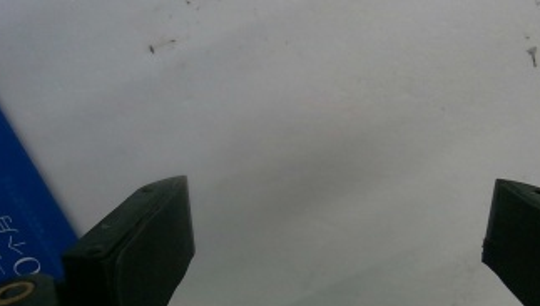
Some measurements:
the surface at <397, 7> depth (from camera) (centimeters)	13.1
the surface at <417, 2> camera range (centimeters)	13.1
the surface at <480, 122> camera distance (centimeters)	13.5
camera range to the surface at <490, 106> (centimeters)	13.5
lens-to-surface at <410, 305> distance (centimeters)	14.4
the surface at <432, 244> camera depth (centimeters)	14.1
